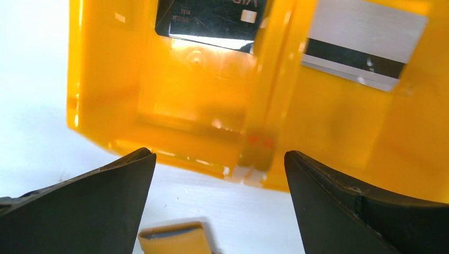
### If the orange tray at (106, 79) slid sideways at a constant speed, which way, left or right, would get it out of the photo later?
right

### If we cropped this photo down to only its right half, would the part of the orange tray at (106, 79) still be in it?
no

